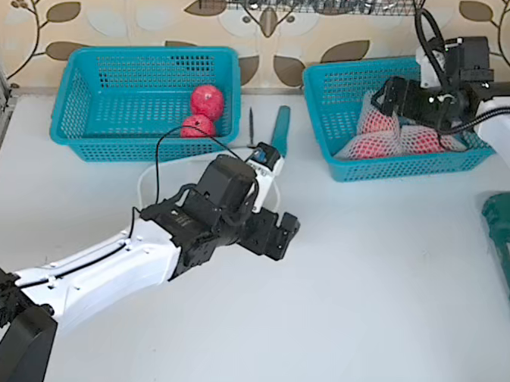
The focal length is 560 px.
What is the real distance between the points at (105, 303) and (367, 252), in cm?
57.1
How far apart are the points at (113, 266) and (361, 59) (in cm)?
82.1
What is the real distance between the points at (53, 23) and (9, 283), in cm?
76.8
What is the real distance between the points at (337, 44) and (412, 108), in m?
0.289
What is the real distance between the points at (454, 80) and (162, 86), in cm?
62.6
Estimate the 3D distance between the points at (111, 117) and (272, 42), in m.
0.377
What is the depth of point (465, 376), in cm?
85.4
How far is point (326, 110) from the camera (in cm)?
119.3
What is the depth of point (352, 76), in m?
1.147
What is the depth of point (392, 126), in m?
1.075
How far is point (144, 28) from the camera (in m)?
1.139
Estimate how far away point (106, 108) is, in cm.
121.0
